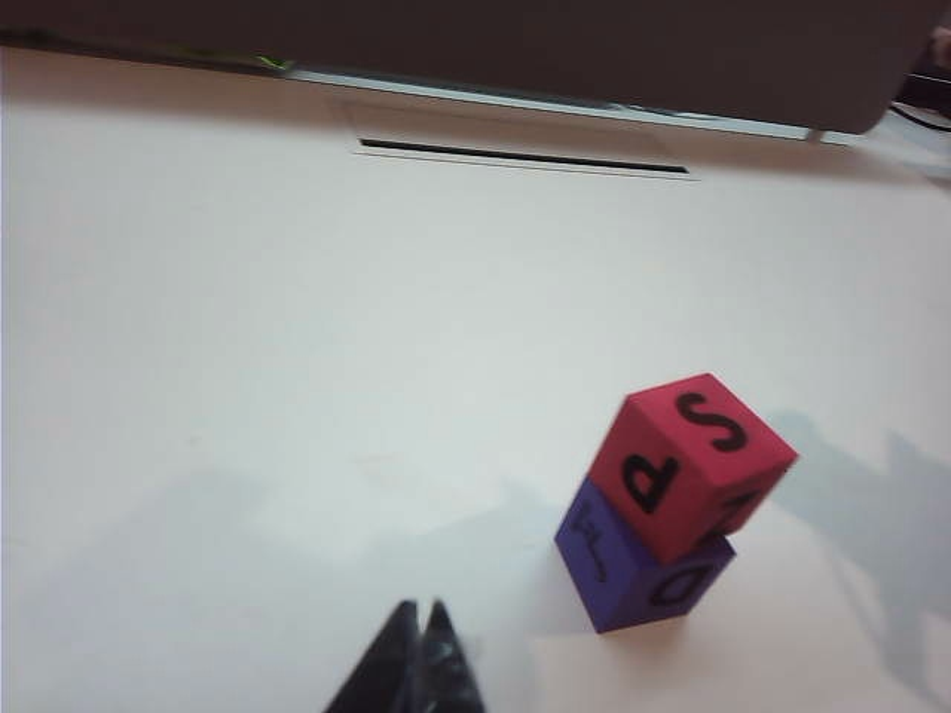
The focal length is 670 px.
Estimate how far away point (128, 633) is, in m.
0.258
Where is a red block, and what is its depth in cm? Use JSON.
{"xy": [688, 461], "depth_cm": 25.5}
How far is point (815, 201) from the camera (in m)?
0.822
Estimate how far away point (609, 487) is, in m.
0.293
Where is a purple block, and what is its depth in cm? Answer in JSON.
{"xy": [626, 587], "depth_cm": 28.2}
